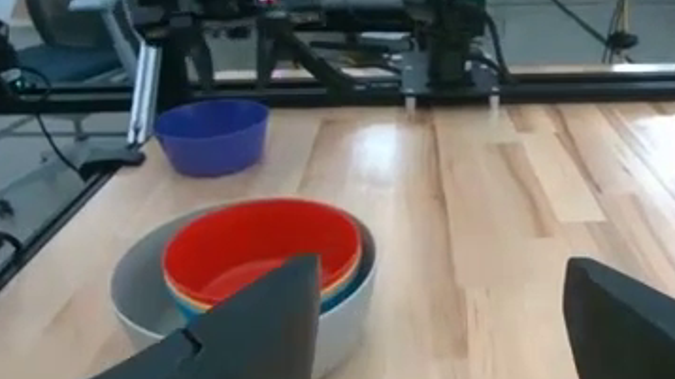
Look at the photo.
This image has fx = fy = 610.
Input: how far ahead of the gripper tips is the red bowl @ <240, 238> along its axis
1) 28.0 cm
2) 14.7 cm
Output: 1) 28.0 cm
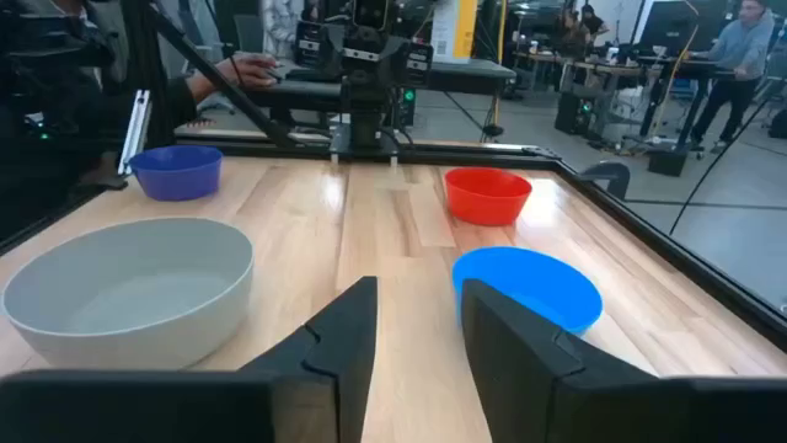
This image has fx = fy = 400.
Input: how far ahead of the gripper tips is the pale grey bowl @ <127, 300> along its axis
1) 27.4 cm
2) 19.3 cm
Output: 2) 19.3 cm
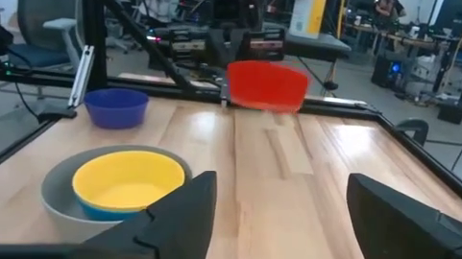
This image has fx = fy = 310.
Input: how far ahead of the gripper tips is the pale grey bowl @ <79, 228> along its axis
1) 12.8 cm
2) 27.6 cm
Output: 1) 12.8 cm
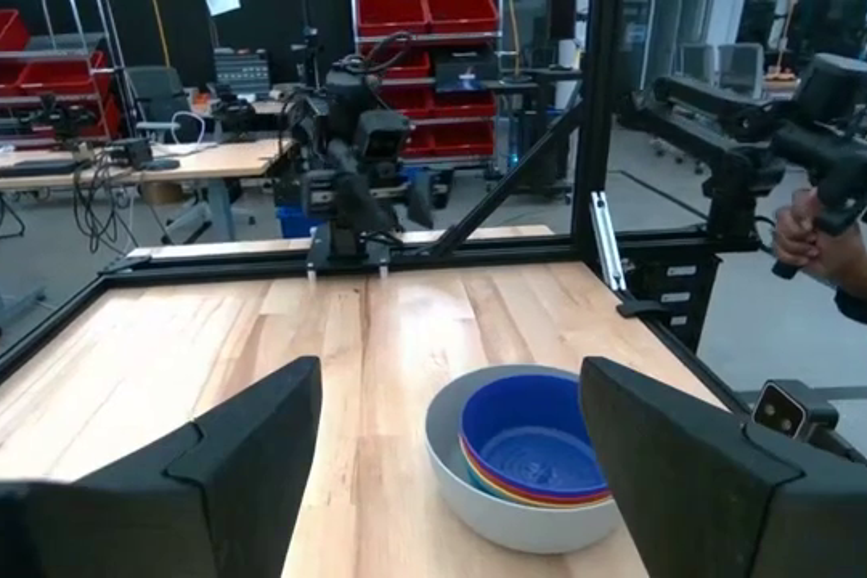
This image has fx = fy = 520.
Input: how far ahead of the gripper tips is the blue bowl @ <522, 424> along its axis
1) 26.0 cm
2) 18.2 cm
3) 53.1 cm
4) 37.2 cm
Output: 1) 26.0 cm
